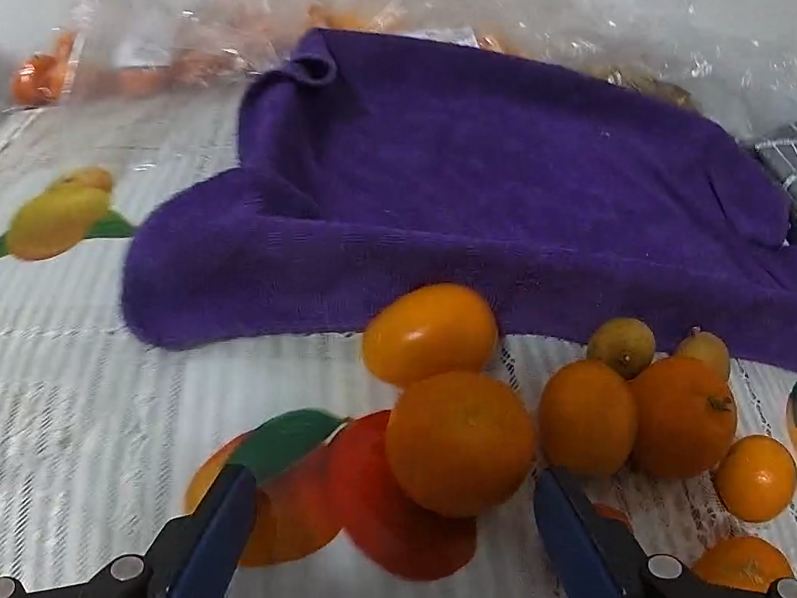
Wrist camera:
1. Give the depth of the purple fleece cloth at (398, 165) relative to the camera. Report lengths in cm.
21.5 cm.
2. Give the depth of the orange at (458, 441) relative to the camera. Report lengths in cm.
11.3 cm.
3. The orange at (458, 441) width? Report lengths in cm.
3.8 cm.
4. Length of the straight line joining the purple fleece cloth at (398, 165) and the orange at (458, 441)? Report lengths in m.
0.150 m.
